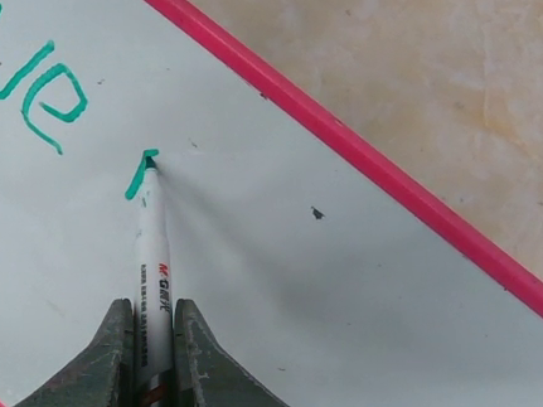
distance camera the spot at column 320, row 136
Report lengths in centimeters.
Approximately 15.4 cm

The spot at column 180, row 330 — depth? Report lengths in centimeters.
Approximately 10.8 cm

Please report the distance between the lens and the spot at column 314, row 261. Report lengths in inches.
Approximately 6.9 in

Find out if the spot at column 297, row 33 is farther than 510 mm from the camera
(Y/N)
N

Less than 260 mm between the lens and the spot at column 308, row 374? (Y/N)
Y

